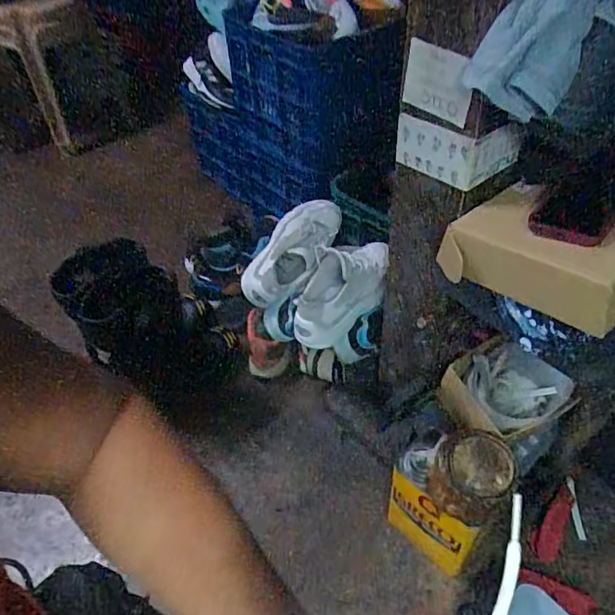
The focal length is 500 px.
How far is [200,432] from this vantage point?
1201 millimetres

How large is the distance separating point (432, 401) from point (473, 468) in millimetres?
264

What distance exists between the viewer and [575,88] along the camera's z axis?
52.0 centimetres

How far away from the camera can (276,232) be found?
1061mm

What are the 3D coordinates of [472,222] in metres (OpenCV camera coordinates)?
(0.200, -0.103, 0.607)

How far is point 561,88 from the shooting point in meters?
0.518

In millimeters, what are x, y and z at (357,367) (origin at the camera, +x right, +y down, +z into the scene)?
(105, 127, 1054)

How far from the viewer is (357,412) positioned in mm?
1063

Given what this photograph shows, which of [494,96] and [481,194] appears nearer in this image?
[494,96]

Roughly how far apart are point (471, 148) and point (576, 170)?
136 millimetres

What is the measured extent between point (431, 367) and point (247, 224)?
2.319 ft

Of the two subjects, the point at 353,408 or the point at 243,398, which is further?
the point at 243,398

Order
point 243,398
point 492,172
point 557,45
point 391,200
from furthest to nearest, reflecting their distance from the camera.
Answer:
point 243,398
point 391,200
point 492,172
point 557,45

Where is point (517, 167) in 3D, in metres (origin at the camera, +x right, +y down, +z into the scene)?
(0.263, -0.175, 0.628)

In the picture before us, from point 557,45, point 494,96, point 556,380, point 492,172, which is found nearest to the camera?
point 557,45

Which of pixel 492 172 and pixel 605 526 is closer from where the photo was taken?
pixel 492 172

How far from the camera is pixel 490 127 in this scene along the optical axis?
569 millimetres

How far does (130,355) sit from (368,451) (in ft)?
2.043

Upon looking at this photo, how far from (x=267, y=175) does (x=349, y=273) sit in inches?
15.95

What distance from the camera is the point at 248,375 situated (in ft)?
3.903

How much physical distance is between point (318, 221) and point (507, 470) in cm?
64.1

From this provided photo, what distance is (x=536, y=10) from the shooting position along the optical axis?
44.0 centimetres

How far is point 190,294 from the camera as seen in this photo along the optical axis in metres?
1.261
